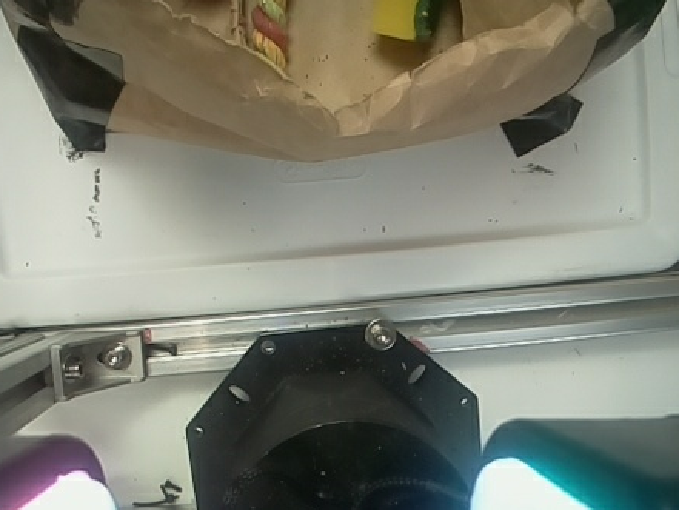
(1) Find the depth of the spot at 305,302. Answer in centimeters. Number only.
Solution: 26.1
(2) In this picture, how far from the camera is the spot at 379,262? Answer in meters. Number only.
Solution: 0.267
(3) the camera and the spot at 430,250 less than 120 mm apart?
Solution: no
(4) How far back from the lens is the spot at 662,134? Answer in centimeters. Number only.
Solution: 29.4
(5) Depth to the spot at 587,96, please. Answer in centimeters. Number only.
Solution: 28.9
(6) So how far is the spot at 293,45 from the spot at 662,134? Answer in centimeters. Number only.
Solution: 20.8
